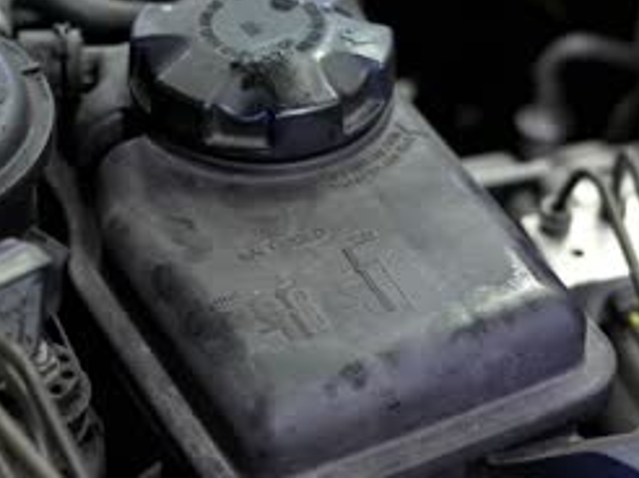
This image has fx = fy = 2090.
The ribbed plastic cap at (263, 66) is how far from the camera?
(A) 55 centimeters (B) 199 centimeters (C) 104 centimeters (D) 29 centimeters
A
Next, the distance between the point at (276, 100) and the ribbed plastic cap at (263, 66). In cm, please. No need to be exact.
1 centimeter
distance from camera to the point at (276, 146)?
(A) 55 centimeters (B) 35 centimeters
A
